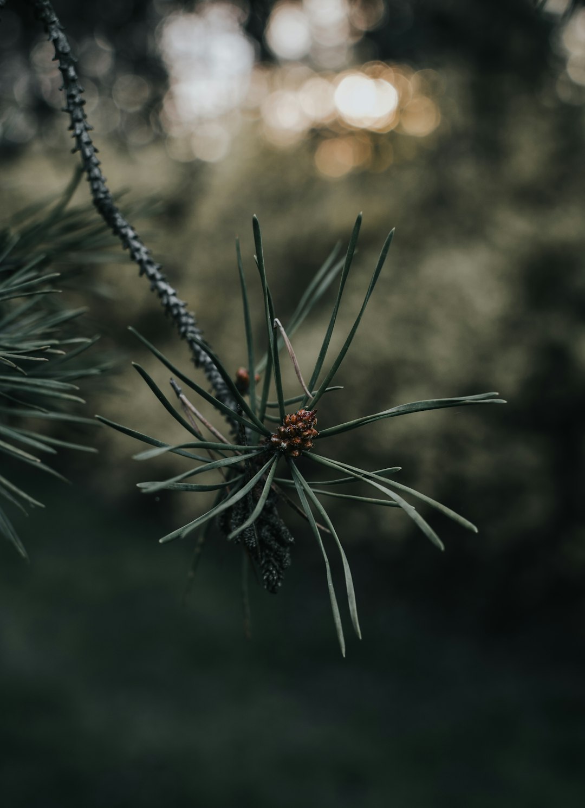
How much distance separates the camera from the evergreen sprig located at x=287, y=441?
18.2 cm.

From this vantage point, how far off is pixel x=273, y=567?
17.7 cm.

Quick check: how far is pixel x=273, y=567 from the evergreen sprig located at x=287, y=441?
3.2 cm.

